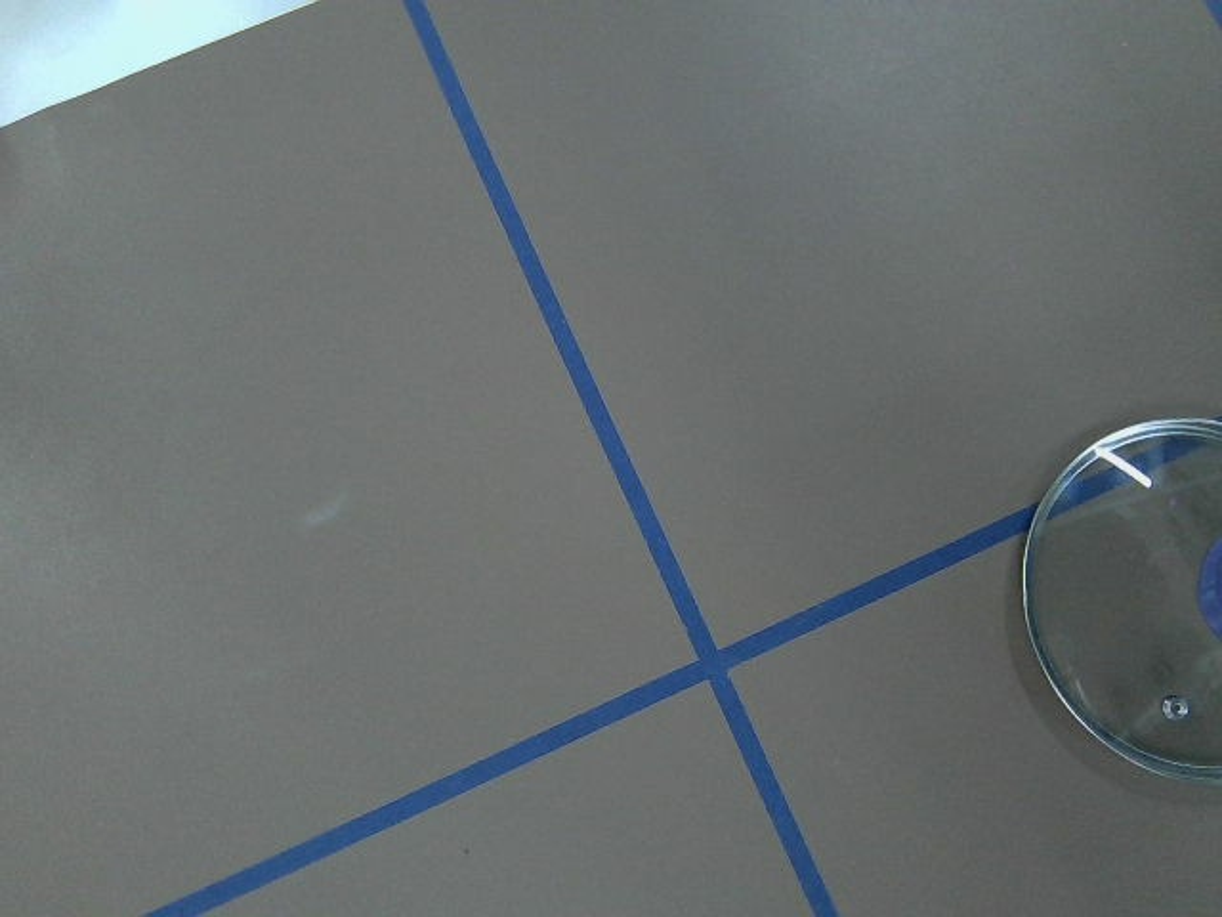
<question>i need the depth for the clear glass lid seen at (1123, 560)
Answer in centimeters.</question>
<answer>Roughly 43.7 cm.</answer>
